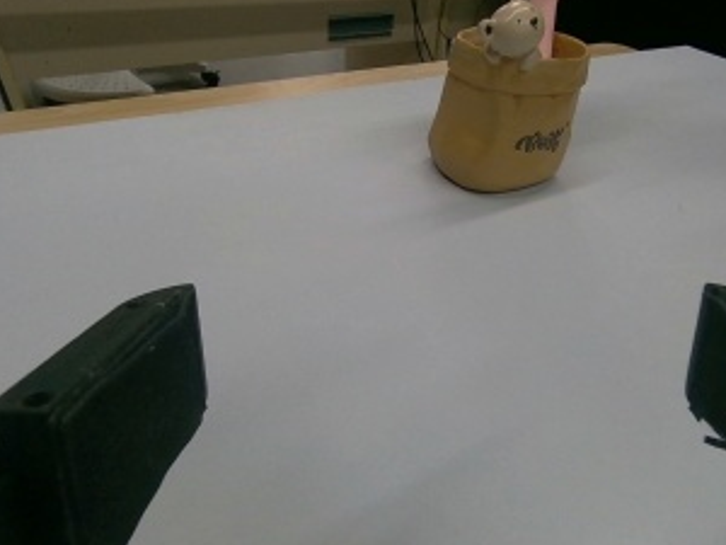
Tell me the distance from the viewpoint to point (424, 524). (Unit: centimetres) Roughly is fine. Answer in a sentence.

Along the camera's viewing axis, point (424, 524) is 15 cm out.

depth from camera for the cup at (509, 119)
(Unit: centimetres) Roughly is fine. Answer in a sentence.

Looking through the camera, the cup at (509, 119) is about 28 cm away.

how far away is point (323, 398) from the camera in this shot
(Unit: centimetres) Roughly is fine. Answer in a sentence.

In this image, the depth of point (323, 398) is roughly 19 cm.

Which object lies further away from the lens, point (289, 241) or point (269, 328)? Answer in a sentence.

Of point (289, 241) and point (269, 328), the one farther from the camera is point (289, 241).

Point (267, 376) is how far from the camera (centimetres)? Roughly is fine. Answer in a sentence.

Point (267, 376) is at a depth of 20 cm.

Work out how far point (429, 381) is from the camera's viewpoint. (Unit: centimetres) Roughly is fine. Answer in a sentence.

Looking through the camera, point (429, 381) is about 20 cm away.

